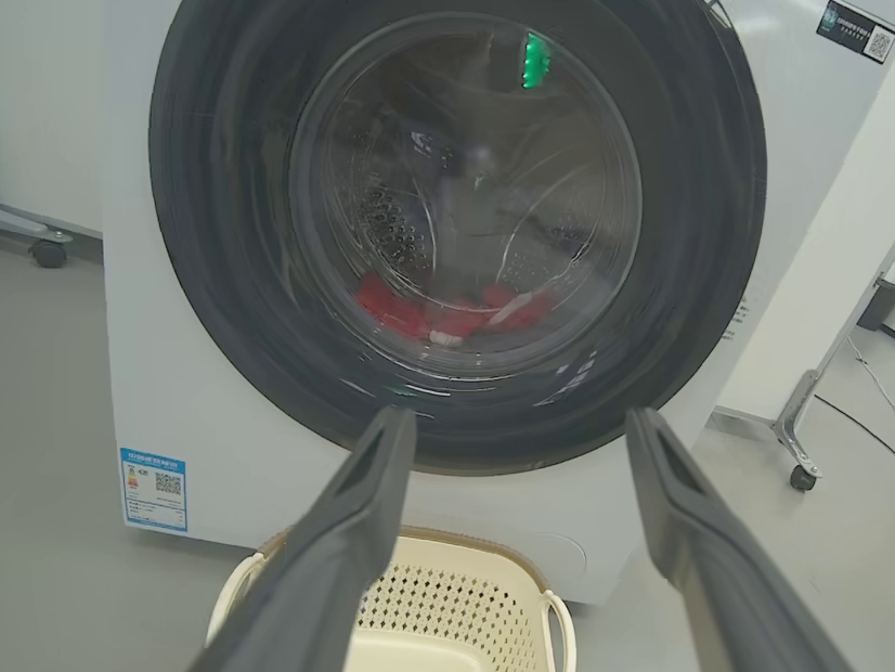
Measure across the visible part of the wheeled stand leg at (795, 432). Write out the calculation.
Actual size ≈ 22.5 cm
Endpoints: (795, 387), (796, 489)
Size in pixels = √((796 − 795)² + (489 − 387)²) = 102 px
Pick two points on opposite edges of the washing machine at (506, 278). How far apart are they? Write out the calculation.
Actual size ≈ 58.4 cm
Endpoints: (106, 278), (779, 278)
Size in pixels = 779 − 106 = 673 px
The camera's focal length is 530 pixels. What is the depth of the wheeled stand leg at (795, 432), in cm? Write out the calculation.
Depth = focal length × actual size ÷ size in pixels = 530 × 22.5 ÷ 102 = 116.9 cm
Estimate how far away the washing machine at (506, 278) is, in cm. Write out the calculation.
Depth = focal length × actual size ÷ size in pixels = 530 × 58.4 ÷ 673 = 46.0 cm
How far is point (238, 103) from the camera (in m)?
0.38
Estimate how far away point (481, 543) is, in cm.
54.0
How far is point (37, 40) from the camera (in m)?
0.80
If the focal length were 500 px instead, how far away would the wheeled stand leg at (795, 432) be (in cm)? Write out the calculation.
Depth = focal length × actual size ÷ size in pixels = 500 × 22.5 ÷ 102 = 110.3 cm
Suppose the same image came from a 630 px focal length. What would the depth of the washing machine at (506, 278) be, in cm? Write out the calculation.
Depth = focal length × actual size ÷ size in pixels = 630 × 58.4 ÷ 673 = 54.7 cm
